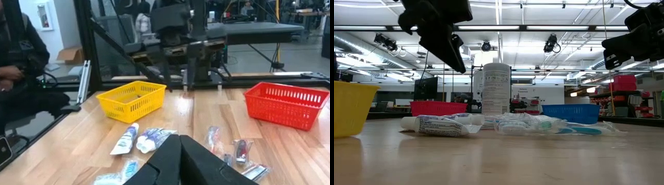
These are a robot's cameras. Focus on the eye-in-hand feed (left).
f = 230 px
What's the distance to the spot at pixel (x=246, y=111) from the camera position? Tell me briefly. The depth of the spot at pixel (x=246, y=111) is 56.6 cm.
Guess how far the spot at pixel (x=88, y=8) is from the lens. Use a full sentence. The spot at pixel (x=88, y=8) is at a depth of 71.4 cm.
Judging from the image, how far is the spot at pixel (x=317, y=3) from the spot at pixel (x=239, y=160)? Use a full sentence. The distance separating the spot at pixel (x=317, y=3) and the spot at pixel (x=239, y=160) is roughly 482.7 cm.
How far away from the viewer does the spot at pixel (x=216, y=112) sit? Use a full sentence. The spot at pixel (x=216, y=112) is at a depth of 56.8 cm.
Estimate the real-world distance between the spot at pixel (x=88, y=8) and the spot at pixel (x=57, y=46). Use a full sentence. The segment joining the spot at pixel (x=88, y=8) and the spot at pixel (x=57, y=46) has a length of 519.2 cm.
Kindly provide the distance between the spot at pixel (x=294, y=95) and the spot at pixel (x=246, y=111). Use a full sentence. The spot at pixel (x=294, y=95) and the spot at pixel (x=246, y=111) sit about 11.3 cm from each other.
Is the spot at pixel (x=294, y=95) farther from the camera than the spot at pixel (x=57, y=46), or is it the other way around? Use a full sentence. In terms of distance to the camera, between the spot at pixel (x=294, y=95) and the spot at pixel (x=57, y=46) the larger belongs to the spot at pixel (x=57, y=46).
How far away does the spot at pixel (x=317, y=3) sit from the point where this was shot? Use a full sentence. From the look of it, the spot at pixel (x=317, y=3) is 411.8 cm from the camera.
